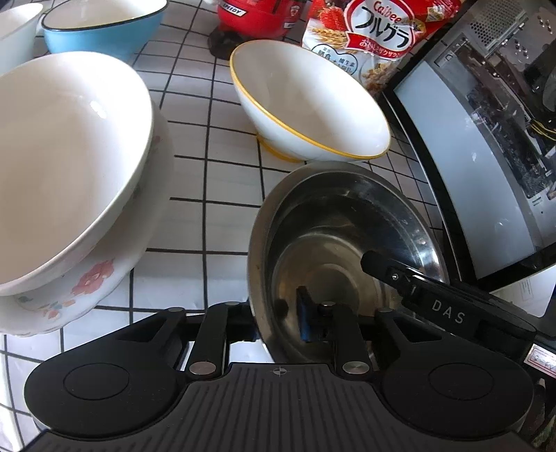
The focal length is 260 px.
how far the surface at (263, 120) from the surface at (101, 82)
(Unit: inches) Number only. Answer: 4.5
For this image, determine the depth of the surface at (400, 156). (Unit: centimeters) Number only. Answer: 34.7
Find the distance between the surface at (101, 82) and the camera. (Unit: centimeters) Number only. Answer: 12.1
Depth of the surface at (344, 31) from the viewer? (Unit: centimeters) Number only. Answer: 22.9
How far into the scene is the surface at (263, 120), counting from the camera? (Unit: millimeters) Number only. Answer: 162
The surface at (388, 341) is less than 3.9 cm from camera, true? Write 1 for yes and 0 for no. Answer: 0
